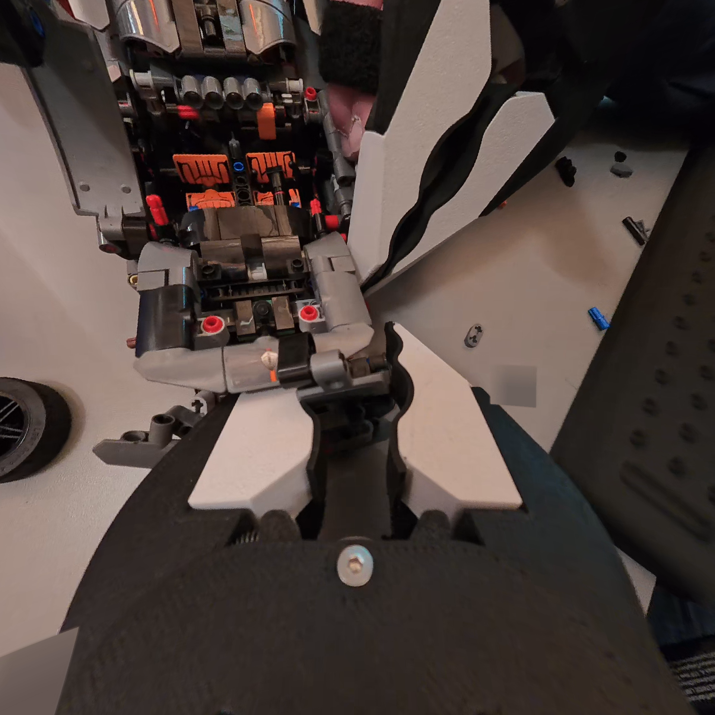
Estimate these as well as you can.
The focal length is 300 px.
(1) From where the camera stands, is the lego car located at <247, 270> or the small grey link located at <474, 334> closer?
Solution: the lego car
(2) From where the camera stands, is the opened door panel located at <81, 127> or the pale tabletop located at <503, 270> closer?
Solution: the opened door panel
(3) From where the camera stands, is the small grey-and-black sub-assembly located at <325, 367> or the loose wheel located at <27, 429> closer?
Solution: the small grey-and-black sub-assembly
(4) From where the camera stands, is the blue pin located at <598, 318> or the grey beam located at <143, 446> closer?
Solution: the grey beam
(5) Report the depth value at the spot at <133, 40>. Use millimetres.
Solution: 119 millimetres
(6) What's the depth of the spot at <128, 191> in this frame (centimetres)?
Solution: 11.6 centimetres
